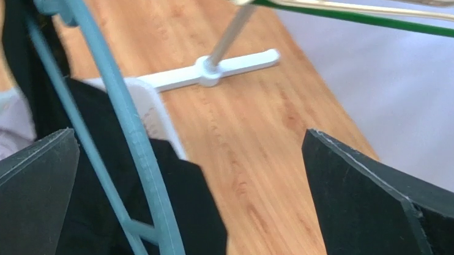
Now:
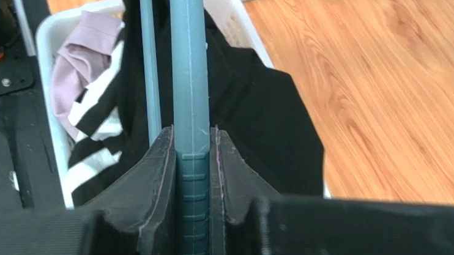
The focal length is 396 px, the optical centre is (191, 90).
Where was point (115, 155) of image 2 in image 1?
hidden
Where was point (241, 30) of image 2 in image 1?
[158, 122]
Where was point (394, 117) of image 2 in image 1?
[285, 202]
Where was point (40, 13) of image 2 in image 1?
out of view
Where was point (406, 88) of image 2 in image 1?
[295, 176]
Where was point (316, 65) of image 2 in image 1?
[221, 153]
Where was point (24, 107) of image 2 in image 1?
out of view
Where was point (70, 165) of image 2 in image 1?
out of view
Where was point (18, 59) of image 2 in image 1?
out of view
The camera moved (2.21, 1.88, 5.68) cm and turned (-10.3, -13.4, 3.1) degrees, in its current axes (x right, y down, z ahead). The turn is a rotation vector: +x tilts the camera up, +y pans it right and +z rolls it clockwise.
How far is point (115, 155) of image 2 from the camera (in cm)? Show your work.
Match in image 1: hidden, so can't triangulate
Depth ≈ 39.9 cm
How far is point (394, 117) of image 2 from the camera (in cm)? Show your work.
Match in image 1: (285, 202)
Lens distortion: small
With the camera's turn undone = (285, 202) rotated by (10.3, 13.4, -3.1) degrees = (390, 126)
Parallax in y = 126 - 117 = 9 px, too small to triangulate
Depth ≈ 59.2 cm
